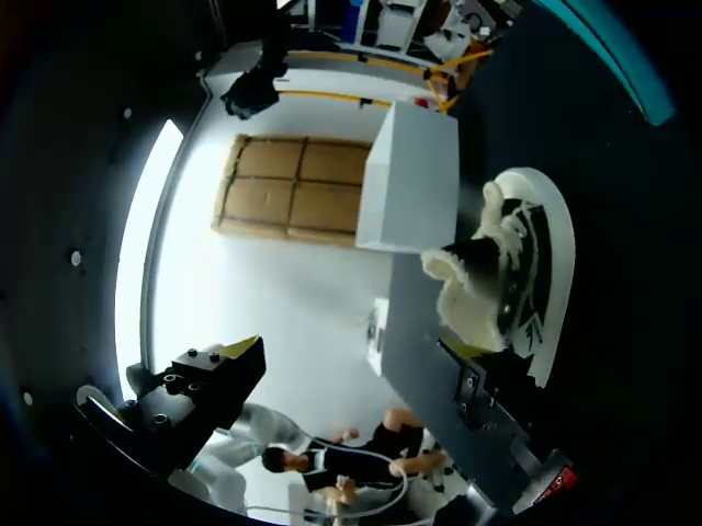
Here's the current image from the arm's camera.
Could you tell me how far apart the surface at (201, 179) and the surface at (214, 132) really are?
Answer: Close to 517 mm.
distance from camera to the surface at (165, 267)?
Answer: Around 1504 mm.
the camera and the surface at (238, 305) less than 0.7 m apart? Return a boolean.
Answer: false
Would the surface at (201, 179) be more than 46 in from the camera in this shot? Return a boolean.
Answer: true
